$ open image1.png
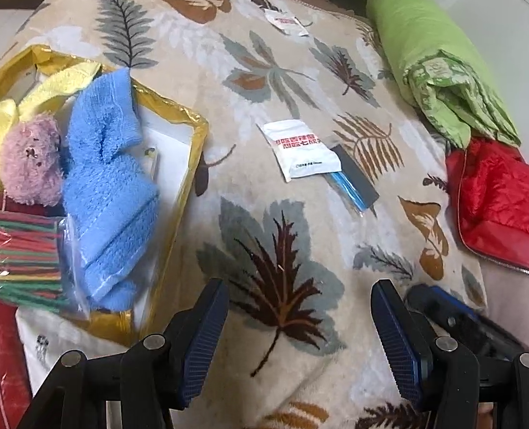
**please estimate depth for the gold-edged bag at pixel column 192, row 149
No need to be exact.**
about 221mm

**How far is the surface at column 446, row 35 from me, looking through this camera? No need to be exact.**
about 394mm

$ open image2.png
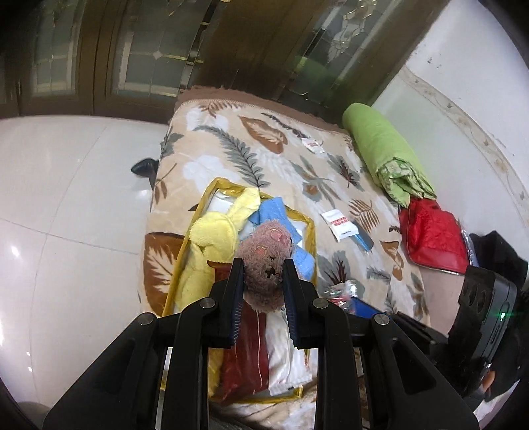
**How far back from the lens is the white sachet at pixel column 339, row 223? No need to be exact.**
about 426mm

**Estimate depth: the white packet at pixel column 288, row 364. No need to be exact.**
about 183mm

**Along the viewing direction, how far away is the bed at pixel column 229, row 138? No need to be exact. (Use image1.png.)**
about 285mm

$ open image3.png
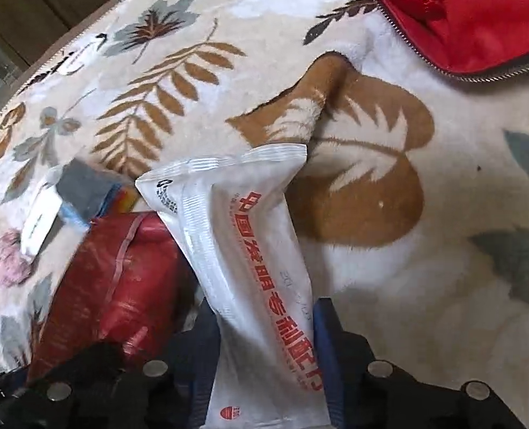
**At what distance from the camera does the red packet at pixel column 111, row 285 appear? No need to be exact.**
about 143mm

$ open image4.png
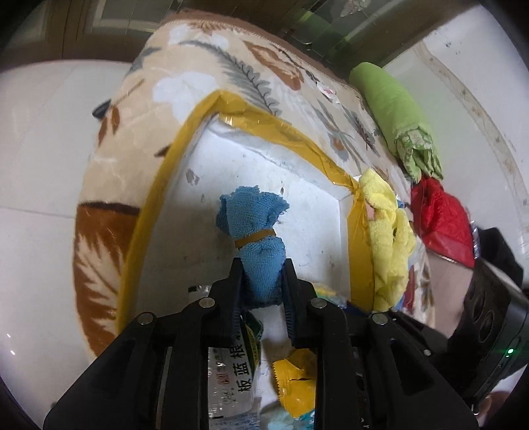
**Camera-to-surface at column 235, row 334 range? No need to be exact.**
about 68mm

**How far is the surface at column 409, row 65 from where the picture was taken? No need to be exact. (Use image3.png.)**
about 180mm

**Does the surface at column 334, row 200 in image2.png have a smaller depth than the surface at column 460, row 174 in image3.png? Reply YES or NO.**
NO

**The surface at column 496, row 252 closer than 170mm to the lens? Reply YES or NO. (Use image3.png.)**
YES

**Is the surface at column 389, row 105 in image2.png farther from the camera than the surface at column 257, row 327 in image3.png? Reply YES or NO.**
YES

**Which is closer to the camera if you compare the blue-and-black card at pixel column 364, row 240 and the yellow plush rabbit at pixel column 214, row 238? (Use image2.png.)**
the yellow plush rabbit

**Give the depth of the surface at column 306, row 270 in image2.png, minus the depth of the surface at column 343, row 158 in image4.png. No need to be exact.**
-57mm

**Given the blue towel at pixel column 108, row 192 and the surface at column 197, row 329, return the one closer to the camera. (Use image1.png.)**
the surface at column 197, row 329

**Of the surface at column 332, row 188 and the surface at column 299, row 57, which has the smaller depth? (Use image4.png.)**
the surface at column 332, row 188

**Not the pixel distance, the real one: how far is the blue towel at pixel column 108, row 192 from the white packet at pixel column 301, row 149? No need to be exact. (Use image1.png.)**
about 212mm

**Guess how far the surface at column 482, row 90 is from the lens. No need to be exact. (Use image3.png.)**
about 149mm

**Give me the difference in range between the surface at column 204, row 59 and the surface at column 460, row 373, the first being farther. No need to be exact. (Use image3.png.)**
about 150mm

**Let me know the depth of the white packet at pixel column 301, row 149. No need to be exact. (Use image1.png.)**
about 304mm

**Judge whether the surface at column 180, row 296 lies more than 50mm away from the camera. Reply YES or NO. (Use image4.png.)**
YES

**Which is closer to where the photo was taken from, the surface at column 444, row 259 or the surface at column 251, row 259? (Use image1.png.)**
the surface at column 251, row 259

